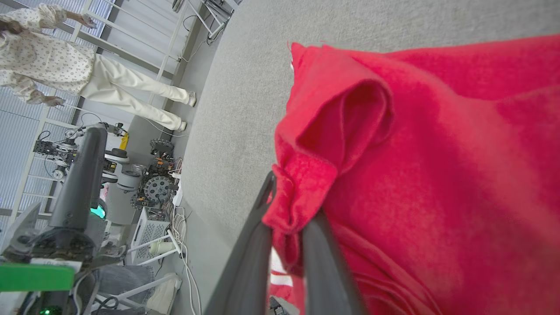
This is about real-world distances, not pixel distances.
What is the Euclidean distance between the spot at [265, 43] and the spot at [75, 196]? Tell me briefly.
I'd say 0.254 m.
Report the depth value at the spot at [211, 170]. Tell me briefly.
Estimated at 0.328 m.
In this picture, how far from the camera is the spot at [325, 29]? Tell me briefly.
I'd estimate 0.188 m.
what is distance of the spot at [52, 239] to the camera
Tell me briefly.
It's 0.162 m away.
